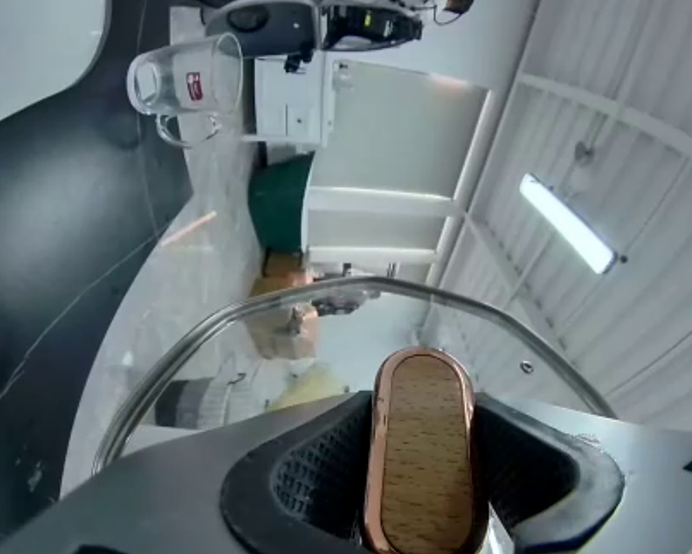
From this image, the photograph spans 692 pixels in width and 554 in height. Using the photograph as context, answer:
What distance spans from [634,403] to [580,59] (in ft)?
9.614

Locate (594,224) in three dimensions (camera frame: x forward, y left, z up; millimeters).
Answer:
(1418, -1911, 412)

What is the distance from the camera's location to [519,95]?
2032mm

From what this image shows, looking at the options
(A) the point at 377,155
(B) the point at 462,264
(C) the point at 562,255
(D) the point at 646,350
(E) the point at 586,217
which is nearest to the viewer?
(D) the point at 646,350

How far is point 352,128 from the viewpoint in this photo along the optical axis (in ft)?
9.041

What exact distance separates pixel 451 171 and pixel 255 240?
2.600 metres

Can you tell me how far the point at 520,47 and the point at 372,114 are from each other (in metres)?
1.873

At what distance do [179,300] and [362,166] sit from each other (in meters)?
2.468

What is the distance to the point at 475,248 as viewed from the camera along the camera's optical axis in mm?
3423

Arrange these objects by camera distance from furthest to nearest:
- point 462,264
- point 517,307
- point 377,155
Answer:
point 462,264 → point 377,155 → point 517,307

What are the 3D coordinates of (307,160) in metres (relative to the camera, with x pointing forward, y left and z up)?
(2.492, 0.414, 1.130)

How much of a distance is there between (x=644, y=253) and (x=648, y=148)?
2.449 ft

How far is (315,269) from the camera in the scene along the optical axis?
421.2 centimetres

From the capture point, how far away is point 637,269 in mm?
1053

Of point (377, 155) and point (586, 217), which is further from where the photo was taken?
point (377, 155)

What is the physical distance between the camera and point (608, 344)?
129.8 centimetres

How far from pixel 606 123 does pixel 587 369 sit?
2.009 meters

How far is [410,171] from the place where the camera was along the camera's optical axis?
3134 millimetres

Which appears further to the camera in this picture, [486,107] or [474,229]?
[474,229]

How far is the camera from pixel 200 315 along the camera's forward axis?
1.810 meters

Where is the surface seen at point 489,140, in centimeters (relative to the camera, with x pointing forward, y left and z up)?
(270.9, -174.3, 177.1)

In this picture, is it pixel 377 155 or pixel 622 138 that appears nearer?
pixel 622 138

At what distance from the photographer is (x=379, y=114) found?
2.629 meters
